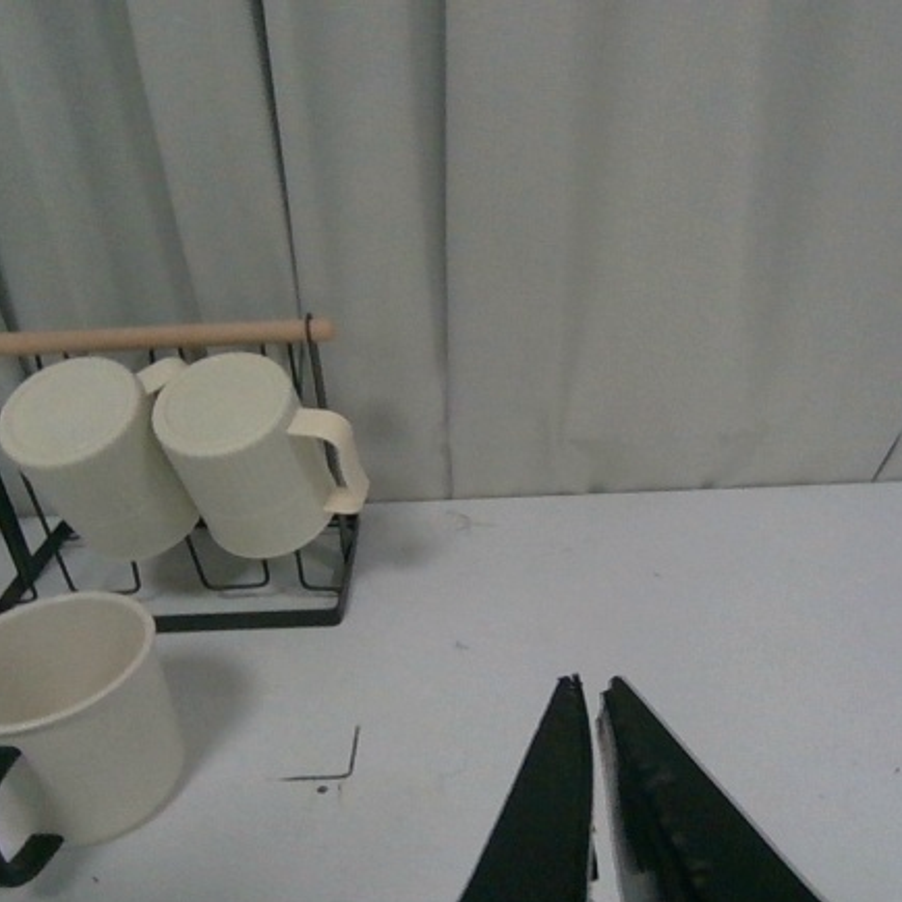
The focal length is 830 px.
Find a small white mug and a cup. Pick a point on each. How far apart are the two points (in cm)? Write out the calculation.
Small white mug: pixel (77, 430), depth ~ 42.7 cm
Cup: pixel (59, 685), depth ~ 41.9 cm
Gap in the image plane ~ 13.1 cm
Depth gap = 42.7 - 41.9 = 0.8 cm
Total distance = sqrt(gap in the image plane**2 + depth gap**2) = sqrt(13.1**2 + 0.8**2) = 13.1 cm
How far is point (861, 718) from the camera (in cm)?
44.9
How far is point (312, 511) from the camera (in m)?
0.482
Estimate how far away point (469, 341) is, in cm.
56.8
